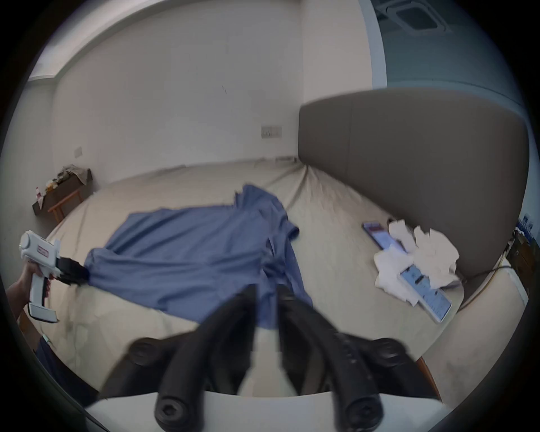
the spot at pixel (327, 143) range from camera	864 mm
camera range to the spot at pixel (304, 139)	1181 mm
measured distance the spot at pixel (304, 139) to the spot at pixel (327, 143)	374 mm
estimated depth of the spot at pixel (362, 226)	449 mm
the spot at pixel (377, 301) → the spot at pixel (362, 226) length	268 mm
